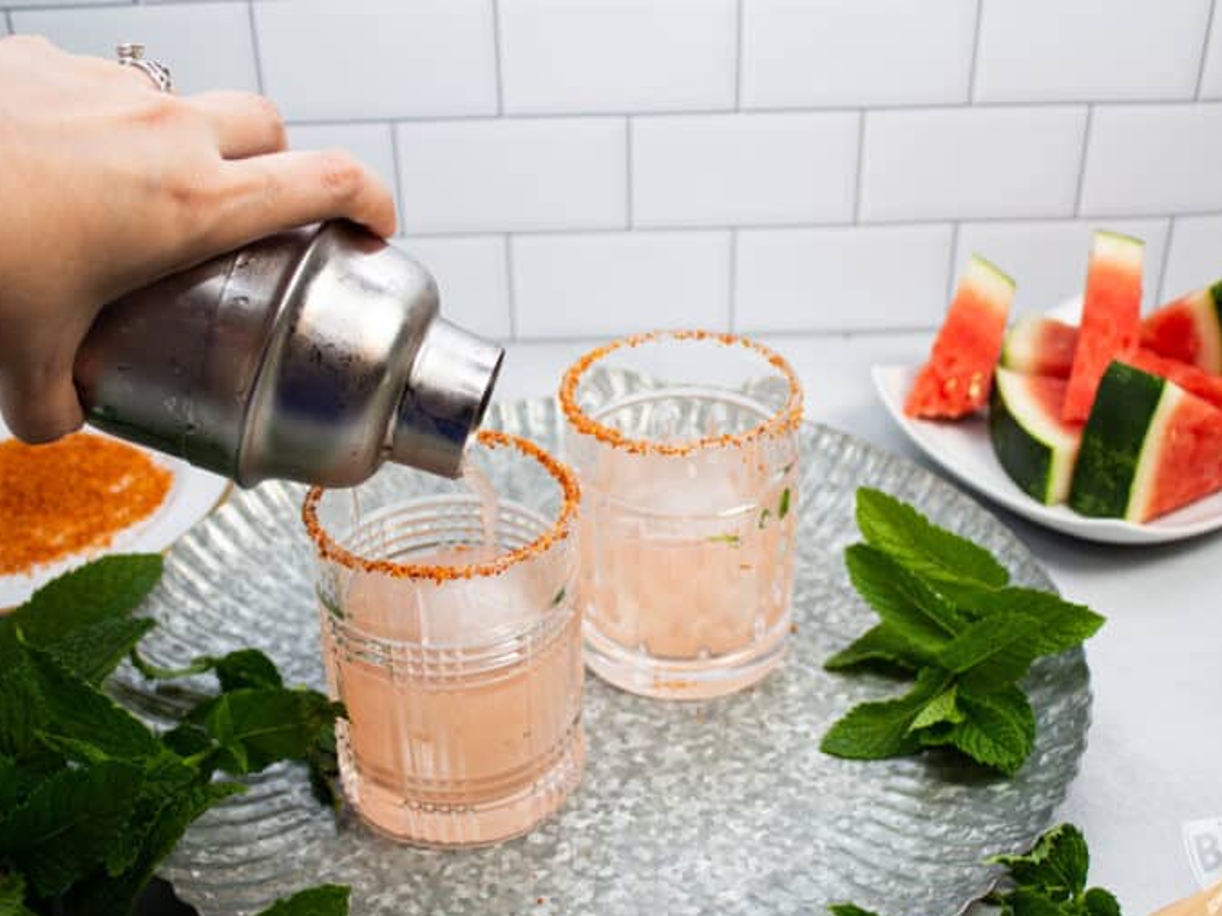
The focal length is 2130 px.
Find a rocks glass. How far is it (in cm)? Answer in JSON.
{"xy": [455, 645], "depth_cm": 70.3}
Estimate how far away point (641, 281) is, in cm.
106.2
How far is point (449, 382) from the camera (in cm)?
61.8
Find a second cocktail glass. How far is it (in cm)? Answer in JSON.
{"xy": [685, 509], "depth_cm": 78.4}
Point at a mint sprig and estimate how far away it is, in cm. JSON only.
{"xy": [945, 643], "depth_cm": 75.7}
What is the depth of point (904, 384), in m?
0.981
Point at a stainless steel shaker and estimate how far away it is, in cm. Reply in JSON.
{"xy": [292, 364], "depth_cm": 59.8}
